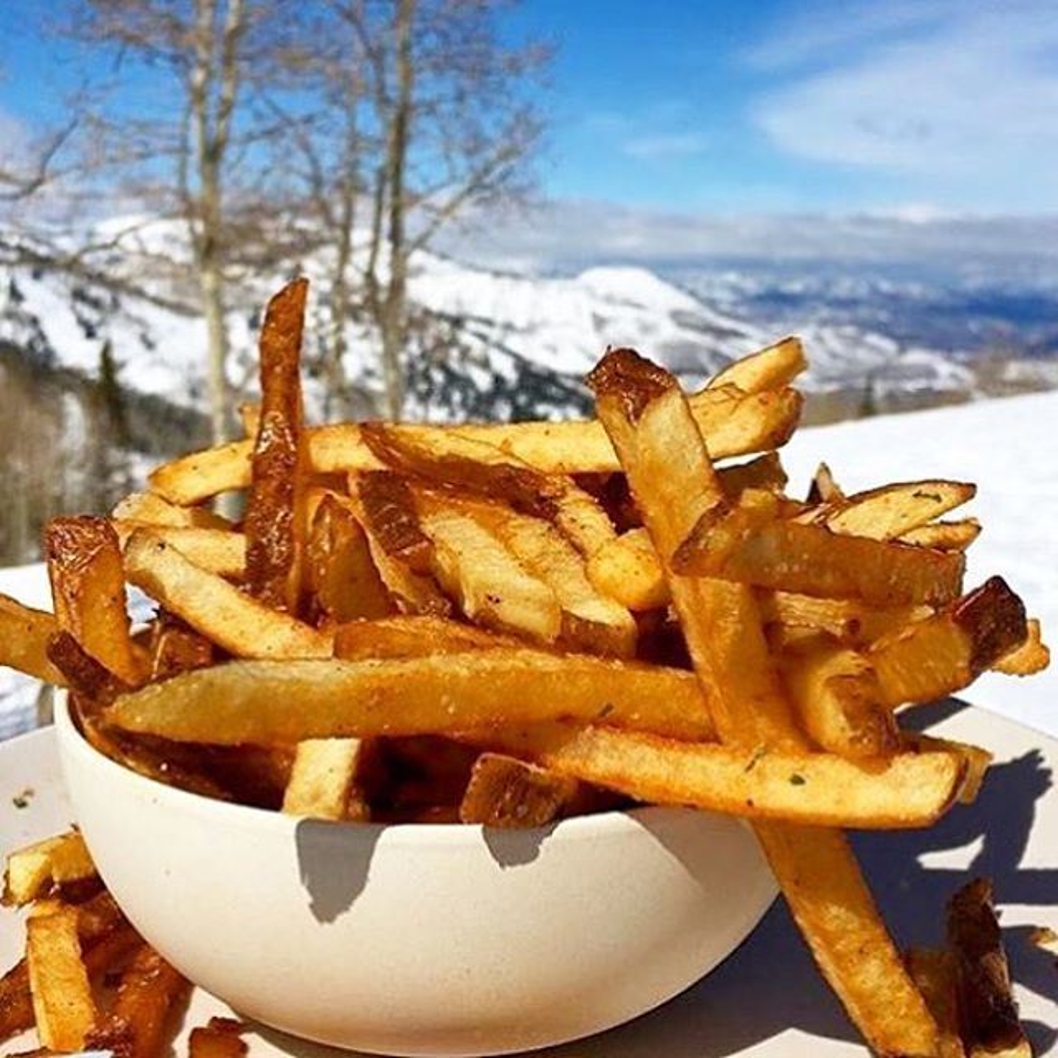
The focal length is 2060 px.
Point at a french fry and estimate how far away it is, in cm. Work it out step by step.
Pixel: (513, 440)
Endpoints: (151, 475), (800, 410)
Apparent size = sqrt((800 - 151)^2 + (475 - 410)^2) = 652 px
Real size ≈ 12.2 cm
Distance = focal length * real size / apparent size = 2060 * 12.2 / 652 = 38.5 cm
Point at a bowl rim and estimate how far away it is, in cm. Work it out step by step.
Pixel: (352, 827)
Endpoints: (60, 757), (739, 822)
Apparent size = sqrt((739 - 60)^2 + (822 - 757)^2) = 682 px
Real size ≈ 11.1 cm
Distance = focal length * real size / apparent size = 2060 * 11.1 / 682 = 33.5 cm
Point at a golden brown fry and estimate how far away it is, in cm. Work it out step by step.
Pixel: (410, 698)
Endpoints: (113, 708), (698, 688)
Apparent size = sqrt((698 - 113)^2 + (708 - 688)^2) = 585 px
Real size ≈ 8.8 cm
Distance = focal length * real size / apparent size = 2060 * 8.8 / 585 = 31.0 cm
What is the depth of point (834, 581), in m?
0.319
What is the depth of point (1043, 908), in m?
0.427
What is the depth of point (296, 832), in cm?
33.2
